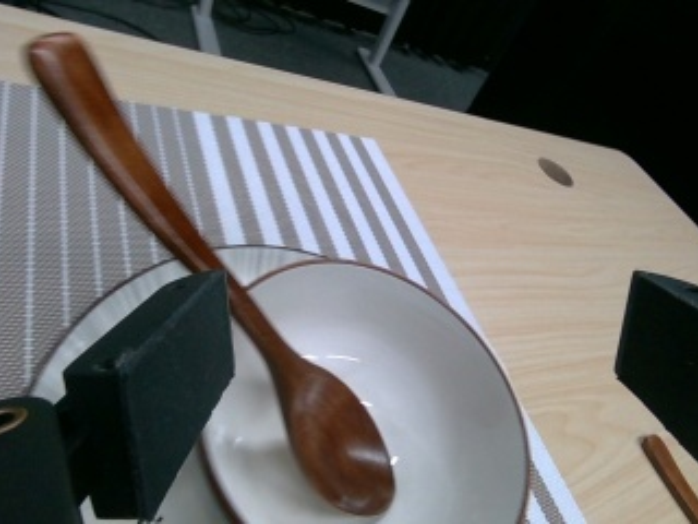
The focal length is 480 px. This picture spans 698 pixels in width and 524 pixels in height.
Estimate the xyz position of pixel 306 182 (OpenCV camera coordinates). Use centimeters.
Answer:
(-2.9, -5.6, 33.7)

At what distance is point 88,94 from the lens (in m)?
0.122

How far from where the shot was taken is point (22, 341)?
197mm

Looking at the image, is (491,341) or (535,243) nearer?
(491,341)

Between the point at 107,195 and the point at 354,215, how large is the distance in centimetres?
15.0

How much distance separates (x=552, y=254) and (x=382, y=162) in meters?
0.170

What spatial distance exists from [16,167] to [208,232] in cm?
9.8

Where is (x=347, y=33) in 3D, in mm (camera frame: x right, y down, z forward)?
(-1, -1148, 2383)

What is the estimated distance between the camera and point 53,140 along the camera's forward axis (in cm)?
27.2

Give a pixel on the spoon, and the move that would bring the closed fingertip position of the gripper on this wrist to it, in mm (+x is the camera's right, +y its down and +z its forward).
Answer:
(282,378), offset (-40, 32, 50)

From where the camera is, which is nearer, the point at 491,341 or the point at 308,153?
the point at 491,341

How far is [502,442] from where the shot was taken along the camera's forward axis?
17.1 cm

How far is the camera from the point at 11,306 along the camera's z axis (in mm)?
205

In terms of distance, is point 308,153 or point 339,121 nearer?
point 308,153

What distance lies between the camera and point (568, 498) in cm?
24.7

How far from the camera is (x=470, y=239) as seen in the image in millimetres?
371

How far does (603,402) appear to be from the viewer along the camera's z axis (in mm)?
308

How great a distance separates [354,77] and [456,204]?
1844 millimetres
